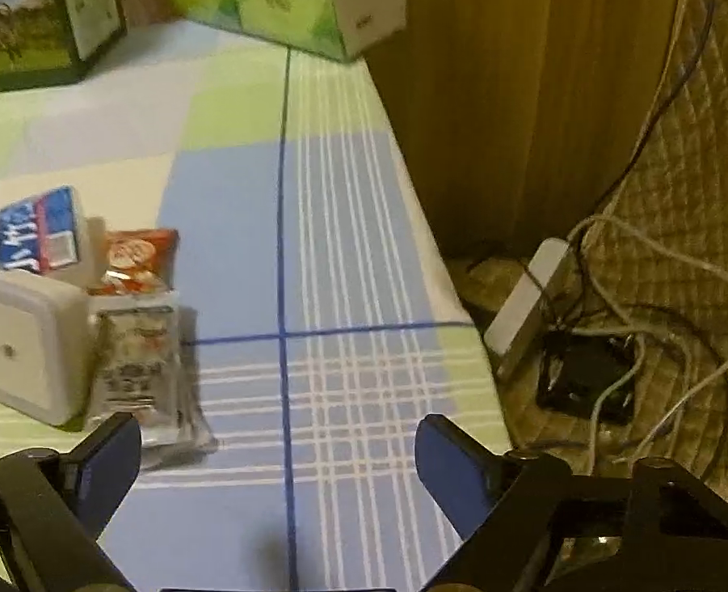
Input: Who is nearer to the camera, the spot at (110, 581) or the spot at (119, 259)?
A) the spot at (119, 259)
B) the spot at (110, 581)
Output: B
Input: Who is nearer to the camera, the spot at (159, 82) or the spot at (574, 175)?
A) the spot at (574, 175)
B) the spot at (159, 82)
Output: B
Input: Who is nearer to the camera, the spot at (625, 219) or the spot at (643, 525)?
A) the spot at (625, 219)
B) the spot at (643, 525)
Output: B
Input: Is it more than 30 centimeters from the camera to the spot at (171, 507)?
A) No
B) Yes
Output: A
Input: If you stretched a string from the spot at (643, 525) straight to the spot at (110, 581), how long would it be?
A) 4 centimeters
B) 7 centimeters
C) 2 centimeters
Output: B
